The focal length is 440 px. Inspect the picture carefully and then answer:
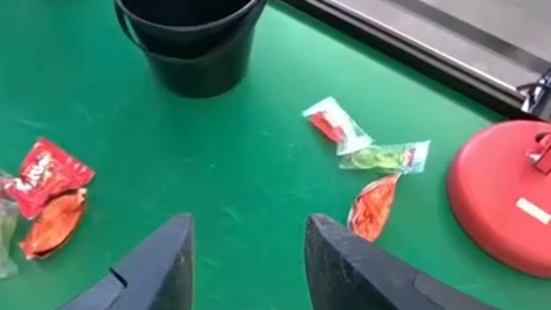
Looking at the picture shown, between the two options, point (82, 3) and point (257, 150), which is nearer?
point (257, 150)

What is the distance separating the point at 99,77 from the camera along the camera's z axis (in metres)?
0.495

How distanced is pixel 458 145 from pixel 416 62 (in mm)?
106

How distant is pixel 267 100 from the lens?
486 millimetres

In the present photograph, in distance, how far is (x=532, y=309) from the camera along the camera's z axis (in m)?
0.383

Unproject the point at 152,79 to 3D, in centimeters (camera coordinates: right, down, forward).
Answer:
(-14.0, -8.5, 49.5)

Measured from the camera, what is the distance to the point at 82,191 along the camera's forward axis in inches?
15.47

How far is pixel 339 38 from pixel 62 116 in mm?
329

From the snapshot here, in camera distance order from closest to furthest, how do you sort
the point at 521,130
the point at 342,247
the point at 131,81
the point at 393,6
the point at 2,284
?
the point at 342,247, the point at 2,284, the point at 521,130, the point at 131,81, the point at 393,6

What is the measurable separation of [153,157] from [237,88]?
123mm

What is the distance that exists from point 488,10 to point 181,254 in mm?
1998

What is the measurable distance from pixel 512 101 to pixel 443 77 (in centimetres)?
6.9

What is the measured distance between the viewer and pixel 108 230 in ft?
1.305

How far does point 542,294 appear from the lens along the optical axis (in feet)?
1.280

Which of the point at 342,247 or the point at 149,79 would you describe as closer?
the point at 342,247

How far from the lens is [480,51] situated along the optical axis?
1.695m

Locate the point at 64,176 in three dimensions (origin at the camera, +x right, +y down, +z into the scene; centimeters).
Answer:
(-20.5, 2.1, 41.1)

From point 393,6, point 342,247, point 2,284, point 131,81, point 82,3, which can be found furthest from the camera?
point 393,6

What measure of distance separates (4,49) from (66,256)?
29.3cm

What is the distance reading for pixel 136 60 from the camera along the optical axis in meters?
0.510

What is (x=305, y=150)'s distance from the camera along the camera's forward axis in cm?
45.3

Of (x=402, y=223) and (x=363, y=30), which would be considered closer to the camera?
(x=402, y=223)

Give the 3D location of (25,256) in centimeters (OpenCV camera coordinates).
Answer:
(-22.7, 9.2, 37.6)
